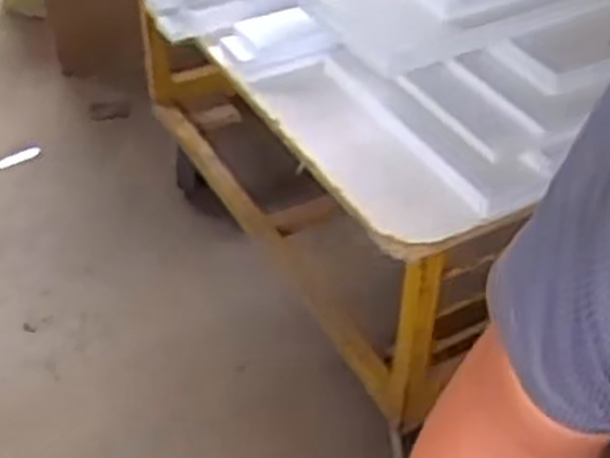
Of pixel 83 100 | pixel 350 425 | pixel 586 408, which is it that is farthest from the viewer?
pixel 83 100

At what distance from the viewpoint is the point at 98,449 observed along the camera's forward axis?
1.737 metres

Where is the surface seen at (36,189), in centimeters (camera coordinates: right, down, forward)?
(-57.1, -8.6, 207.3)

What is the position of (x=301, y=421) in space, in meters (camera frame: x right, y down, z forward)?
(-0.005, 0.361, 1.793)

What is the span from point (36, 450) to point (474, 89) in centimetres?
103.9

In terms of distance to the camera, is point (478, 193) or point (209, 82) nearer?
point (478, 193)

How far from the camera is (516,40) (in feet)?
4.103

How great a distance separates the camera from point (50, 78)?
7.501 feet

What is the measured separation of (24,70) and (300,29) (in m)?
1.164

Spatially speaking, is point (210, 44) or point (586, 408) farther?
point (210, 44)

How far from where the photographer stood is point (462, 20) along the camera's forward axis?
1.212 meters

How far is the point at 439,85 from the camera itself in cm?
120.3

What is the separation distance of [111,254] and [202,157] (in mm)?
293

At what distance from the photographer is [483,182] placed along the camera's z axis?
3.831 feet

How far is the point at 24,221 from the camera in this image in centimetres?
204.1

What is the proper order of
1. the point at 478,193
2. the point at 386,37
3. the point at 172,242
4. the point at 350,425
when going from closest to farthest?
the point at 478,193, the point at 386,37, the point at 350,425, the point at 172,242

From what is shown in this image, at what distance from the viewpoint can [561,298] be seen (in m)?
0.347

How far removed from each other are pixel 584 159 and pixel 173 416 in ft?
5.072

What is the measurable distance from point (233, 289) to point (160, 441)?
0.320m

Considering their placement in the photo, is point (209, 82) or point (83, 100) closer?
point (209, 82)

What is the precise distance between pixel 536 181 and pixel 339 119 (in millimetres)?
314

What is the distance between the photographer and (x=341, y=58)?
1375 mm

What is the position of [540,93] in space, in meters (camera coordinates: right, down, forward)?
(0.306, -0.177, 1.198)
